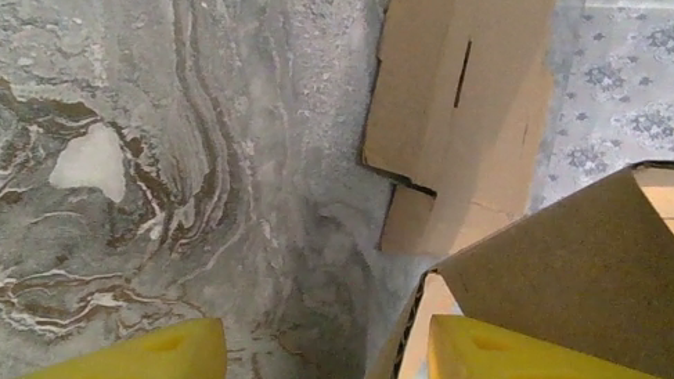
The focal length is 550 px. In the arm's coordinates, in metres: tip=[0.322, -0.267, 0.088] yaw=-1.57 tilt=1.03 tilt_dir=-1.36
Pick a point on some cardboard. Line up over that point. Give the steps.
Cardboard: at (462, 89)
Going straight down, the gripper lands at: (69, 246)
Offset right in the image ≈ 0.248 m
Offset up in the image ≈ 0.002 m
Image right, in the arm's axes = (cos(yaw), sin(yaw)) = (cos(-1.57), sin(-1.57)) = (0.001, -1.000)
Image up, in the arm's axes = (-sin(yaw), cos(yaw)) = (1.000, 0.001)
Move = offset right · image right + offset up · image up = 0.248 · (0.001, -1.000) + 0.002 · (1.000, 0.001) = (0.002, -0.248) m
Goal = tip + move = (0.322, -0.267) + (0.002, -0.248) = (0.324, -0.515) m
Distance to move = √(0.002² + (-0.248)²) = 0.248 m
Lined up before the move (within 0.02 m)? 0.248 ≥ 0.02, so no
